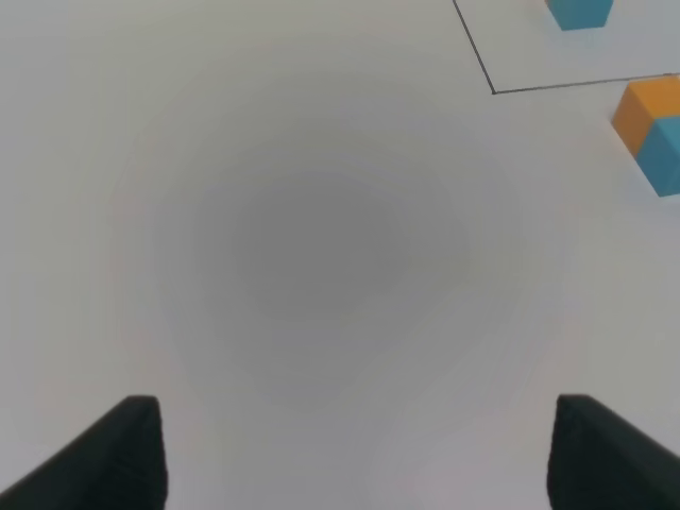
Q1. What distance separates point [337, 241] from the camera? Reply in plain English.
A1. The camera is separated from point [337, 241] by 17.3 in.

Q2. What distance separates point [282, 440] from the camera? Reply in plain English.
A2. The camera is separated from point [282, 440] by 14.1 in.

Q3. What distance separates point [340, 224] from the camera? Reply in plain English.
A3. The camera is separated from point [340, 224] by 17.6 in.

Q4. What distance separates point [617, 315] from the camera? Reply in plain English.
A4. The camera is separated from point [617, 315] by 15.7 in.

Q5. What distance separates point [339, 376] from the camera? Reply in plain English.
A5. The camera is separated from point [339, 376] by 15.0 in.

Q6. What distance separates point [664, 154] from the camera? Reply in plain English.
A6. The camera is separated from point [664, 154] by 17.6 in.

